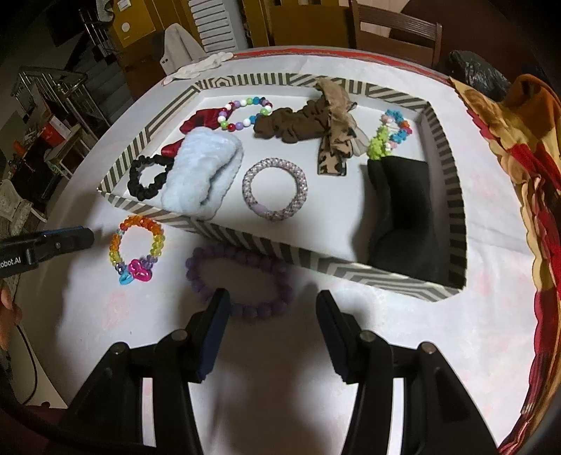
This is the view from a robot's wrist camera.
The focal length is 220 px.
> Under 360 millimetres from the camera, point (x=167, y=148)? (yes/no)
yes
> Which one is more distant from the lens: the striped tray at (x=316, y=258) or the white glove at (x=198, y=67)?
the white glove
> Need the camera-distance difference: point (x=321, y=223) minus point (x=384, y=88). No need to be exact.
-24 millimetres
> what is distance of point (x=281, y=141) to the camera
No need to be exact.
200 millimetres
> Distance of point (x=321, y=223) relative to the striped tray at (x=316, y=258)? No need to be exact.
49 millimetres
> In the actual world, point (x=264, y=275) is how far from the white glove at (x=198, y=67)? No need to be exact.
539 millimetres
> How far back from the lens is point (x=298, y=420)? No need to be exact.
100 millimetres
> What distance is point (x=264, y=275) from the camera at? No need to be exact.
145 millimetres
